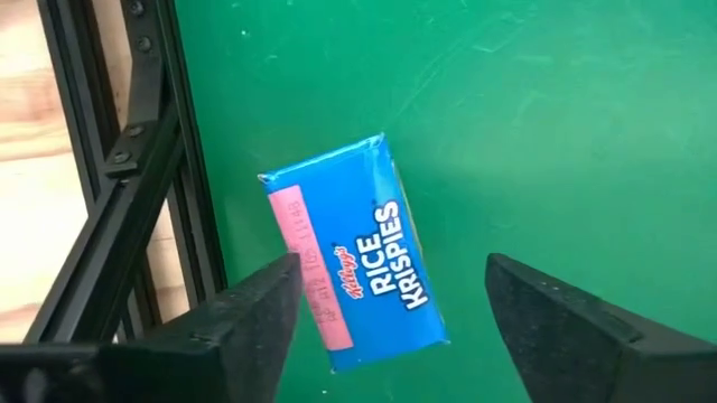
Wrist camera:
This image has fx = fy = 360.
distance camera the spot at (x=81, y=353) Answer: 3.5 cm
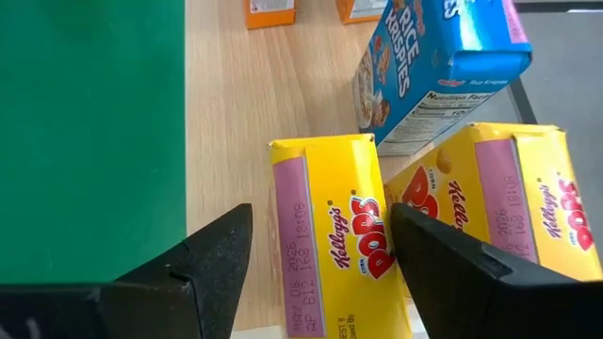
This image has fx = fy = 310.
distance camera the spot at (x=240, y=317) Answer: 20.0 cm
